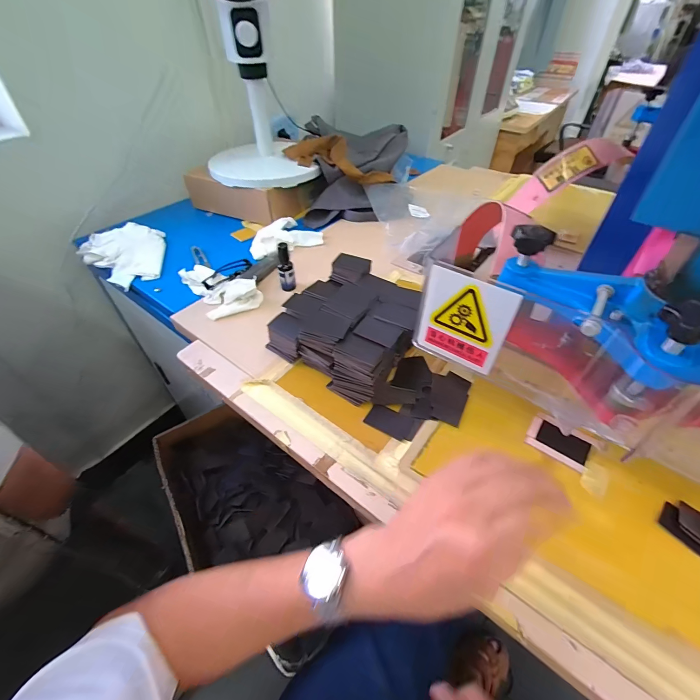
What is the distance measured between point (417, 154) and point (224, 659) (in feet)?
4.456

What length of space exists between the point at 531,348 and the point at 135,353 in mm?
1072

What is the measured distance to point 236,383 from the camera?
51.5cm

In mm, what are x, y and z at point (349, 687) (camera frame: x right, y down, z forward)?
(0, 433, 441)

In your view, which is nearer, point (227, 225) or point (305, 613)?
point (305, 613)

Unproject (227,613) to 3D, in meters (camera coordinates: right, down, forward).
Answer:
(-0.104, 0.222, 0.290)

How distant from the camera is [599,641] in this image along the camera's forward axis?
28.1cm

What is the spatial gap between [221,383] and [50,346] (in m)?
0.570

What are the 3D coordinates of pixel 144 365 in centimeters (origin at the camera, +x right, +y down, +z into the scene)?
(-64.1, 4.9, 107.2)

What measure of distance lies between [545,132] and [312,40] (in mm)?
1908

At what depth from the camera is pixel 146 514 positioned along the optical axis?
1.263 meters

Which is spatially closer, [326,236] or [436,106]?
[326,236]

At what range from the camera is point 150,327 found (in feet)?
3.339

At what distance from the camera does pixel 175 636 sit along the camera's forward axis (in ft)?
0.952

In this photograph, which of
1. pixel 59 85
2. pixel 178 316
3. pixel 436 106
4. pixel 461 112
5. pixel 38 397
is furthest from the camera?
pixel 461 112

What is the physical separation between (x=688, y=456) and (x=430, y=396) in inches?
9.93

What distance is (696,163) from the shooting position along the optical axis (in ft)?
0.706

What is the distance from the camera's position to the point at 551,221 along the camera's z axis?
31.30 inches

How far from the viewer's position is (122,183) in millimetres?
831

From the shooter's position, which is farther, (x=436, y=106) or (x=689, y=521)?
(x=436, y=106)

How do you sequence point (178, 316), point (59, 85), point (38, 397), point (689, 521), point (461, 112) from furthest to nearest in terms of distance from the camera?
point (461, 112), point (38, 397), point (59, 85), point (178, 316), point (689, 521)

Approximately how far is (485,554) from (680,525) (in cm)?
25.7

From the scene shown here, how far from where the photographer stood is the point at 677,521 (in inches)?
13.21
